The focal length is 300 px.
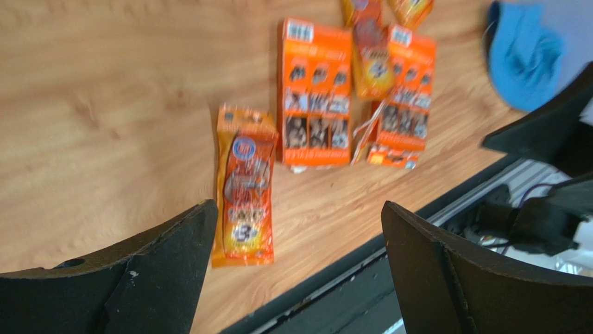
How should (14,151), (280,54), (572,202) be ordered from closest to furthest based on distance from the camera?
(572,202)
(14,151)
(280,54)

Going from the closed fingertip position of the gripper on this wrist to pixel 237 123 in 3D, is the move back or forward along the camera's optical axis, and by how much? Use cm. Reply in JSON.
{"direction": "forward", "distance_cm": 19.7}

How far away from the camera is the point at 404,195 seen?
49.5 cm

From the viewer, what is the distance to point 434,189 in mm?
527

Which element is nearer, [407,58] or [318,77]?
[318,77]

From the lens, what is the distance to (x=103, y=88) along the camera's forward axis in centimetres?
30.0

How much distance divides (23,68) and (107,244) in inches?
7.12

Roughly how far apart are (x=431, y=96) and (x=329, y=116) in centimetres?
22.8

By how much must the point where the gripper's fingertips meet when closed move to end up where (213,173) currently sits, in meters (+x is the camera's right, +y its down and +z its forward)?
(-0.102, -0.015, 0.204)

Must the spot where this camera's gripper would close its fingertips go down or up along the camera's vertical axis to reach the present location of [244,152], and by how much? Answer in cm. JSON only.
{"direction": "up", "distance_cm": 3.8}

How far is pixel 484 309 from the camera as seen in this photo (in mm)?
66

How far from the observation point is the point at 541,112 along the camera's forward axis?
27.7cm

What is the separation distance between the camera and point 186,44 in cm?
33.2

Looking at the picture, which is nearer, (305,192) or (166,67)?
(166,67)

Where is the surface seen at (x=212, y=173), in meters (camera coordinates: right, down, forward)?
(-0.104, 0.004, 0.353)

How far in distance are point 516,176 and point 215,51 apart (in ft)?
2.133

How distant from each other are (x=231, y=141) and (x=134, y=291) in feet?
0.911

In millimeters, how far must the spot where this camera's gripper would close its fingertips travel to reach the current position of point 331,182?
282

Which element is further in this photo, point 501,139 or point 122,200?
point 122,200

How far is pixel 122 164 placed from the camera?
31.1cm

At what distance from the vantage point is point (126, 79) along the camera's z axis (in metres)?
0.308

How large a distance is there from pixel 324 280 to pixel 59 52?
1.374ft

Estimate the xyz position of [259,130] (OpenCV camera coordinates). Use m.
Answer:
(-0.049, -0.047, 0.354)

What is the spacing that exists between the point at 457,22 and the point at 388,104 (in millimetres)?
244

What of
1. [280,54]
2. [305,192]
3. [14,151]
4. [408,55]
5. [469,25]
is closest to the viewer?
[14,151]

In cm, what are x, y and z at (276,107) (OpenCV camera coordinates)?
(-3.1, -8.0, 38.4)

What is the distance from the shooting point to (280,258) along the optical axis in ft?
1.311
